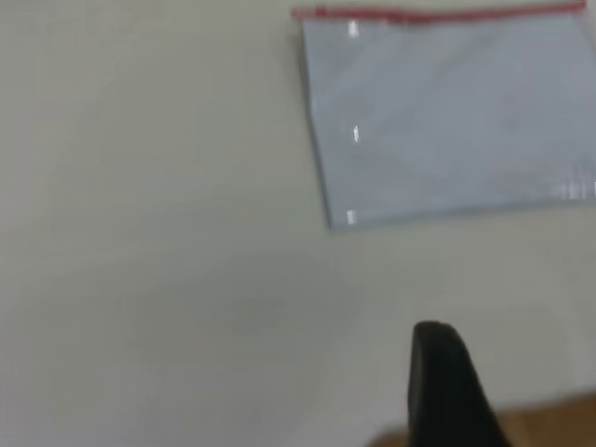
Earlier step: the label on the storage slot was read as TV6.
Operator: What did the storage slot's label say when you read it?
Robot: The storage slot's label said TV6.
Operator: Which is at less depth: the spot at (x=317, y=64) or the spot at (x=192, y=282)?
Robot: the spot at (x=192, y=282)
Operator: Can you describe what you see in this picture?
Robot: A pale, shiny surface holds a flat bluish-grey item with a red strip along its top edge, while a dark gripper finger and a bit of brown show near the bottom right.
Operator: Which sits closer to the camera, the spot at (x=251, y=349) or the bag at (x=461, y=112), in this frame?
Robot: the spot at (x=251, y=349)
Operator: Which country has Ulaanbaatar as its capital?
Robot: Mongolia
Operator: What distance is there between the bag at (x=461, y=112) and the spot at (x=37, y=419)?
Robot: 0.462 metres
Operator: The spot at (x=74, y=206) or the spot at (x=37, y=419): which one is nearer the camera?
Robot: the spot at (x=37, y=419)
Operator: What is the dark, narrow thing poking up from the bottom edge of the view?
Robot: A gripper finger
